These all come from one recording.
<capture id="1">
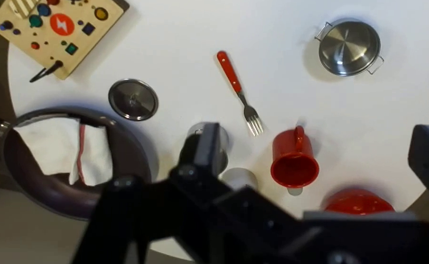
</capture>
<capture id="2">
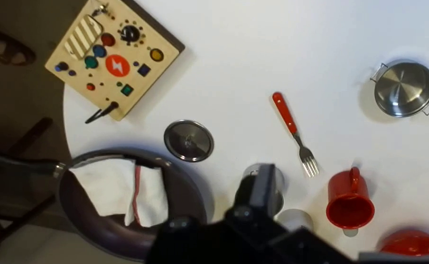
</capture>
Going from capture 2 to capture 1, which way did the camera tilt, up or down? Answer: down
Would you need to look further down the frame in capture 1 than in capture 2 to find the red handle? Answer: no
